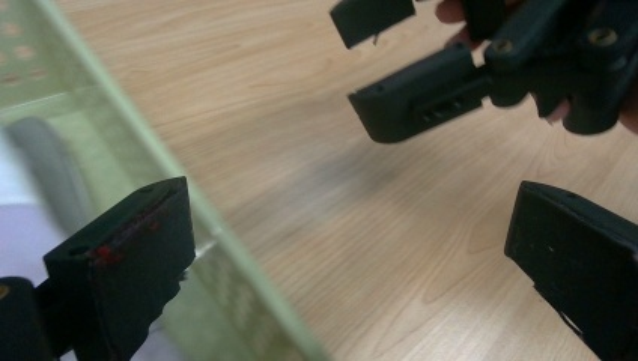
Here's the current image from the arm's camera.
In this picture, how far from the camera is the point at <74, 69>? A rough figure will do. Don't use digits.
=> nineteen centimetres
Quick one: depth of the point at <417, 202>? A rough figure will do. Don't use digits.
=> twenty-six centimetres
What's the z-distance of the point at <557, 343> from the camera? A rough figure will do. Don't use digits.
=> twenty-two centimetres
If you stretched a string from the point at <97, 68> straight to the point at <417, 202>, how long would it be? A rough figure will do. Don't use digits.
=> twenty-three centimetres
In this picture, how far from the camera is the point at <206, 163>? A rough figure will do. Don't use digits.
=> twenty-four centimetres
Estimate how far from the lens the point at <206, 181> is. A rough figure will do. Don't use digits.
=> twenty-three centimetres
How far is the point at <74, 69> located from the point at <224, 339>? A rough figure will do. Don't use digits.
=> eighteen centimetres
